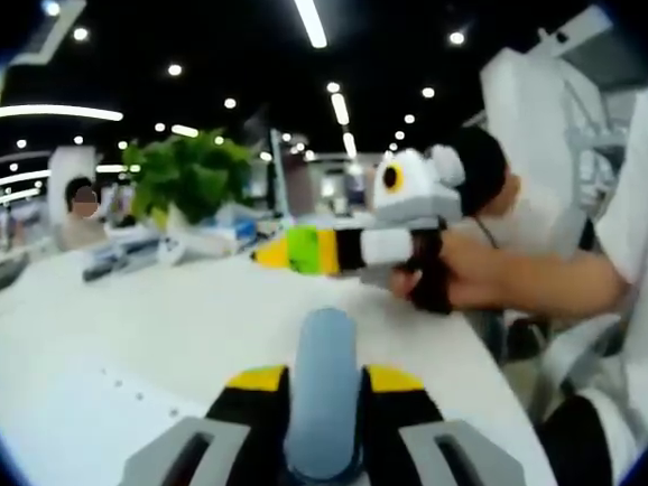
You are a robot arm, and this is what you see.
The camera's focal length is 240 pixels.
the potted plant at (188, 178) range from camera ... 37.5 centimeters
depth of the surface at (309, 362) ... 7.7 centimeters
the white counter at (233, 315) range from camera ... 20.4 centimeters
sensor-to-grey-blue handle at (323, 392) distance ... 7.0 centimeters
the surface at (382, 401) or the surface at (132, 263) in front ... the surface at (382, 401)
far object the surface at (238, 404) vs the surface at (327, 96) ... the surface at (327, 96)
